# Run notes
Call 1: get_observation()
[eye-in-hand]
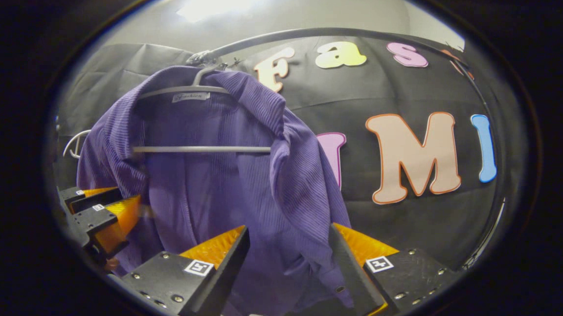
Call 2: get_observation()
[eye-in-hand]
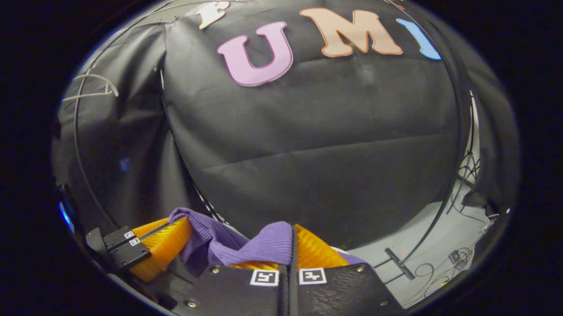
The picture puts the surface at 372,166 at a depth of 47.5 cm.
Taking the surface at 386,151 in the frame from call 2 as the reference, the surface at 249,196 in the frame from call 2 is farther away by 13.5 cm.
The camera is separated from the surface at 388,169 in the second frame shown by 47.1 cm.
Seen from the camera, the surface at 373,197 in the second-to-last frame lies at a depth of 38.2 cm.
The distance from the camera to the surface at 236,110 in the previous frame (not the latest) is 18.5 cm.
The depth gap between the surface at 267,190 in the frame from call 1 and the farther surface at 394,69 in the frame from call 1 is 23.9 cm.
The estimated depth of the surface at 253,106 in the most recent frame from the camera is 50.0 cm.
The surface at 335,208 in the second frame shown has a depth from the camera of 56.1 cm.
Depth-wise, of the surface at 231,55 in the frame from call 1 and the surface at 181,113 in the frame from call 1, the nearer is the surface at 181,113 in the frame from call 1.
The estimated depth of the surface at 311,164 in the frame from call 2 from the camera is 50.9 cm.
